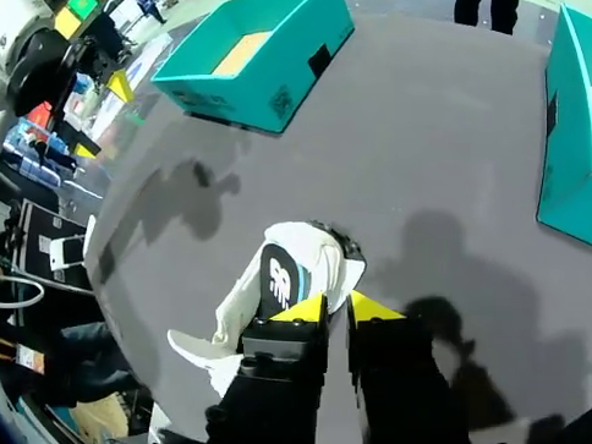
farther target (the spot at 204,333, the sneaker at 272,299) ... spot at 204,333
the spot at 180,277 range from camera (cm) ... 43.6
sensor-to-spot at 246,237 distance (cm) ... 38.8
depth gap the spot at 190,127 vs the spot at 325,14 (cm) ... 21.5
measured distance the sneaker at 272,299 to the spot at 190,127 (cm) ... 48.2
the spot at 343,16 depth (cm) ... 38.4
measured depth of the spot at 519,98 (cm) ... 24.1
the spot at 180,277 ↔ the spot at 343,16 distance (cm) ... 58.2
